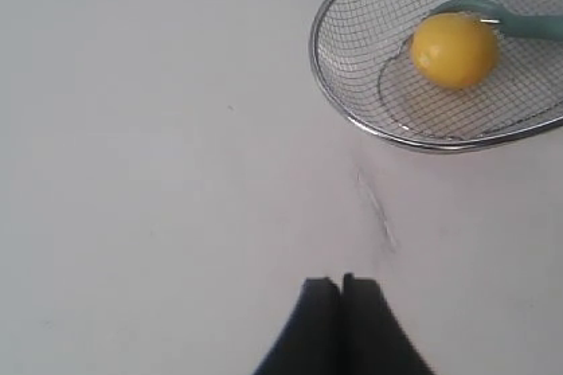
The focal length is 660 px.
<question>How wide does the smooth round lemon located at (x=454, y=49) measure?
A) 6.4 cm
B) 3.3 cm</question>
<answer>A</answer>
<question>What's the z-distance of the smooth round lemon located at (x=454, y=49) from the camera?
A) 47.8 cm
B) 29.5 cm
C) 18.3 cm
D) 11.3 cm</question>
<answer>A</answer>
